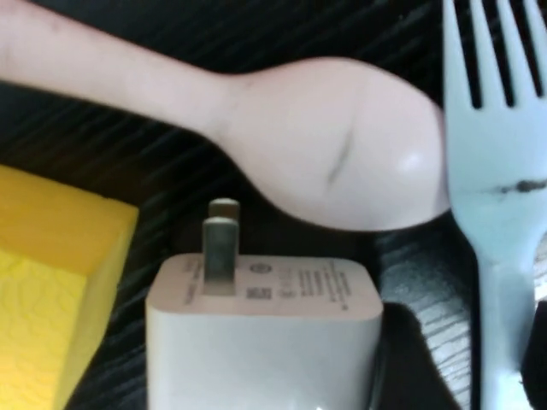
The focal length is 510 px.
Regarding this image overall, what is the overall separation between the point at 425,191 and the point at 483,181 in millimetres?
12

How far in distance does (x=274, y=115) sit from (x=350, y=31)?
0.025m

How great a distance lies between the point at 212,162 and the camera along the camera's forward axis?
4.63 inches

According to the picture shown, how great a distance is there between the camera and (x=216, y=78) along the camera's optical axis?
0.107 meters

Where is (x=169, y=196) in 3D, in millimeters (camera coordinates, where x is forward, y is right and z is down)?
(120, -23, -4)

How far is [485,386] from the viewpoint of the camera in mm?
125

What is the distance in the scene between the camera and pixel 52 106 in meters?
0.114

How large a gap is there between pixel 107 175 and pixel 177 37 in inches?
1.37

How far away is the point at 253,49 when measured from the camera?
11.1 centimetres

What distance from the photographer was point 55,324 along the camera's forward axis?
3.51 inches

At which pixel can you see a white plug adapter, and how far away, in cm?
(266, 334), 9.5 cm

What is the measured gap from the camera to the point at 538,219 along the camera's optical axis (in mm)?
110

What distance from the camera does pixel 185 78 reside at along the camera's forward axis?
10.7 centimetres

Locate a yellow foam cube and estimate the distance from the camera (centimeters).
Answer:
(51, 273), 8.6 centimeters

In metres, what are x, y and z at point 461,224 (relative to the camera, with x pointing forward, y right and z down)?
(0.110, 0.041, 0.003)
